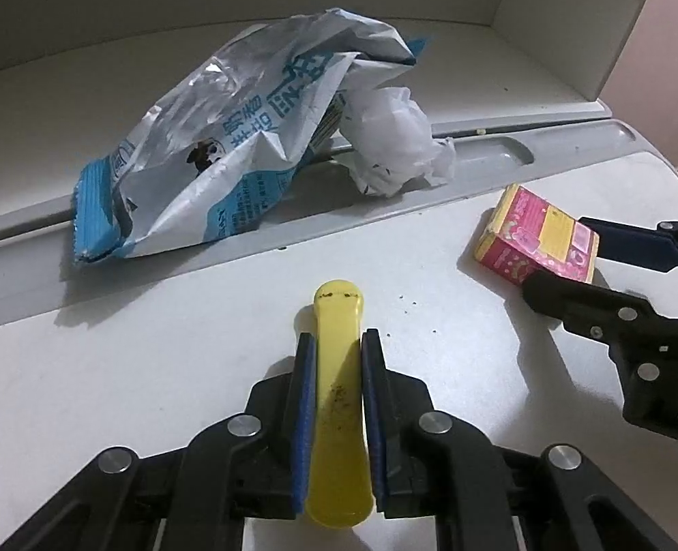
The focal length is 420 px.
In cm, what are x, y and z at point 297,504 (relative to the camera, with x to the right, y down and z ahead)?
(-0.7, 4.2, 6.8)

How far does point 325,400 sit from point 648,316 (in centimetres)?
11.7

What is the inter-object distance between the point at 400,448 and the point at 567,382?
107 millimetres

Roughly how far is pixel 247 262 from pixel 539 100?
271 millimetres

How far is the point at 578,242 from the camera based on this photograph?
16.8 cm

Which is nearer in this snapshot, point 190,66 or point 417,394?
point 417,394

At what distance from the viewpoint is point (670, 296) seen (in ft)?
0.618

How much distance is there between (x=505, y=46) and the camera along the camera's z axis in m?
0.347

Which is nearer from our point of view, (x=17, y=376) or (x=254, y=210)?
(x=17, y=376)

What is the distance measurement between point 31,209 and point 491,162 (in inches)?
9.38

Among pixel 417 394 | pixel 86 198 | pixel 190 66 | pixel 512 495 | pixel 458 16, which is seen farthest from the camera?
pixel 458 16

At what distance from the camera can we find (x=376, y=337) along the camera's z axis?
119mm

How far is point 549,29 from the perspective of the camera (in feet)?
1.041

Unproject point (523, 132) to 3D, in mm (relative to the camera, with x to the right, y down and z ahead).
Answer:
(125, -94, 249)

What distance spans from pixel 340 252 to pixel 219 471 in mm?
111

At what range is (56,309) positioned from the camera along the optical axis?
0.127 metres

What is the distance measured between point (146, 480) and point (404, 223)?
14.7cm

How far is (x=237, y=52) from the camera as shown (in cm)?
14.5

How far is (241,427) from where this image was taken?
8.0cm

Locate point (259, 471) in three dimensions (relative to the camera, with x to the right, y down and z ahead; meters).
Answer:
(-0.015, 0.038, 0.073)

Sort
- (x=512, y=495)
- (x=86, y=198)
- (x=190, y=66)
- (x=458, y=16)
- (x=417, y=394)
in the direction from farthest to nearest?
(x=458, y=16)
(x=190, y=66)
(x=86, y=198)
(x=417, y=394)
(x=512, y=495)

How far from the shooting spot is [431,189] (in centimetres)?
19.9

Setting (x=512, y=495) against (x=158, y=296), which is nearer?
(x=512, y=495)
